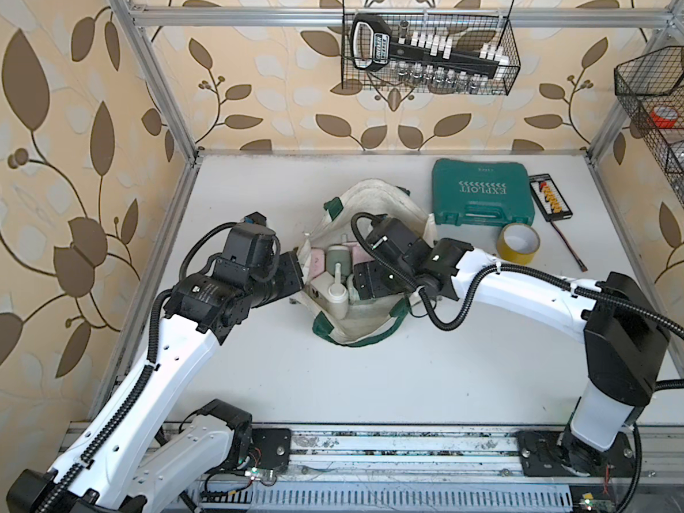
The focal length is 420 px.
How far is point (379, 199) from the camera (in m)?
0.883
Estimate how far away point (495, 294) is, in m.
0.541
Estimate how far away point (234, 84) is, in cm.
108.5
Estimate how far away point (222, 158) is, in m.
1.216
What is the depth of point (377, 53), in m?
0.884
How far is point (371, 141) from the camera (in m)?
1.227
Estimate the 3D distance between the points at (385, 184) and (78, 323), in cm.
64.1
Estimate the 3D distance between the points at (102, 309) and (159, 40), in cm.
61.2
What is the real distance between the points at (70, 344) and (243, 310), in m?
0.471
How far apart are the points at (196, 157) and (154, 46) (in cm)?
34.0
